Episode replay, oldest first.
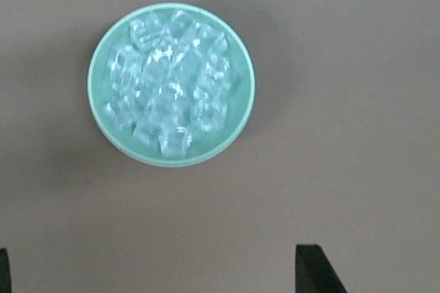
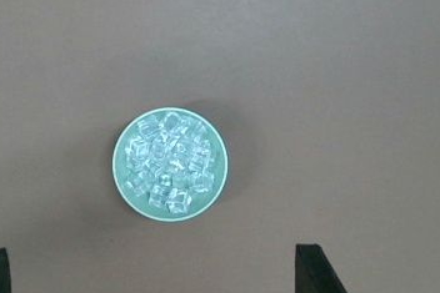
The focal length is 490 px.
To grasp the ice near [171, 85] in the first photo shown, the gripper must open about 10.9 centimeters.
